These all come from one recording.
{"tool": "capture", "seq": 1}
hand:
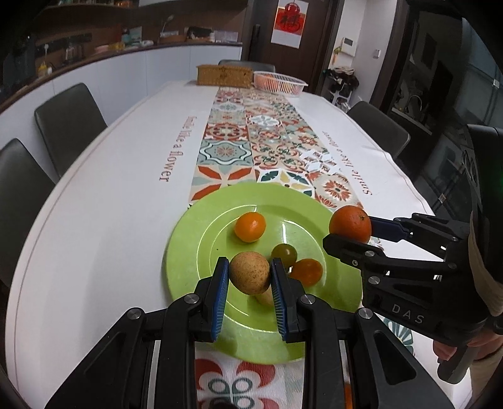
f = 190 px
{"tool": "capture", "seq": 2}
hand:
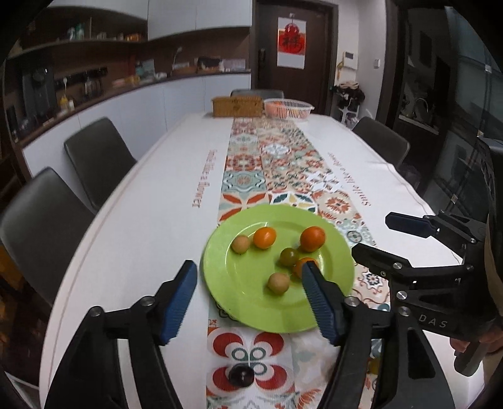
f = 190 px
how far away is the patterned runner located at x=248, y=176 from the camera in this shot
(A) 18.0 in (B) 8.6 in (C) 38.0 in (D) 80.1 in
A
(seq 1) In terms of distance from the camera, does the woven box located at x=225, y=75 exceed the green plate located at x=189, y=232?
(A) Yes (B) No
A
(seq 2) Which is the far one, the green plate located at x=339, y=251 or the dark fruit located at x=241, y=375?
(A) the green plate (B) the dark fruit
A
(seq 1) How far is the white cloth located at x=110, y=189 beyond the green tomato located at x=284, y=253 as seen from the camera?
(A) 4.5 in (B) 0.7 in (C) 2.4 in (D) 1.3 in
C
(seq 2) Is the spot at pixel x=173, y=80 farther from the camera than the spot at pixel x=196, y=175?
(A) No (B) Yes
B
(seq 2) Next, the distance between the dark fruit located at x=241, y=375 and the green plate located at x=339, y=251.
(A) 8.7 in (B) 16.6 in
A
